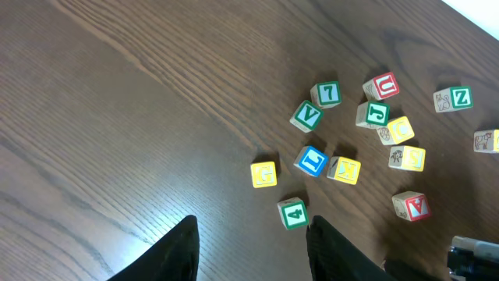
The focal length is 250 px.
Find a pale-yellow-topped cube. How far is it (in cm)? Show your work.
Pixel: (263, 174)
Edges: (262, 162), (265, 187)
Span in the image = sqrt((265 - 262)^2 + (187 - 162)^2) = 25 px
True span ≈ 3.1 cm
Depth = focal length * true span / span in the image = 250 * 3.1 / 25 = 31.0 cm
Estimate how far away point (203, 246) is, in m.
0.341
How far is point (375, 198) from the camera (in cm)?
35.6
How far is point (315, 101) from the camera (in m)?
0.348
